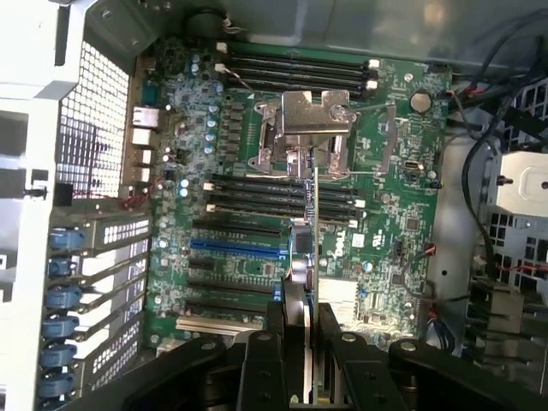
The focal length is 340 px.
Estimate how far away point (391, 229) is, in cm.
33.9
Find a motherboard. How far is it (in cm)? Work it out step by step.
Pixel: (227, 203)
Opposite edges: (150, 192), (435, 208)
Size in the image = √((435 − 150)² + (208 − 192)²) = 285 px
True size ≈ 28.9 cm
Distance from the camera = focal length × true size / size in the image = 340 × 28.9 / 285 = 34.5 cm
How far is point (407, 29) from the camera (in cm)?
28.0
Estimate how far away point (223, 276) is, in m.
0.345
